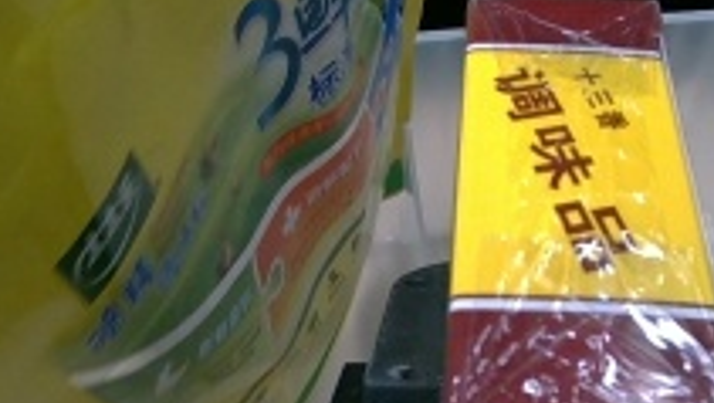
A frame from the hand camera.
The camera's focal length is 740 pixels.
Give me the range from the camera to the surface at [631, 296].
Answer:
Estimated at 66 millimetres.
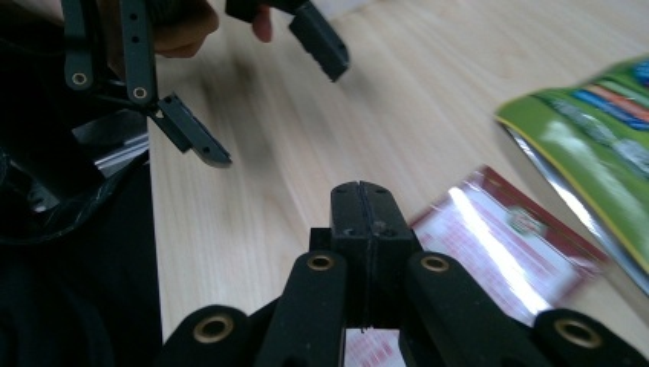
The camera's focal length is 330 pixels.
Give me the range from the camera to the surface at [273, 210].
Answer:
Estimated at 189 millimetres.
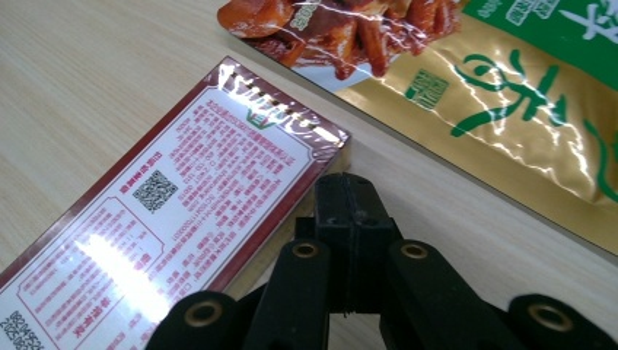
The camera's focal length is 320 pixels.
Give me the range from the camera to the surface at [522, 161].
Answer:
Estimated at 116 millimetres.
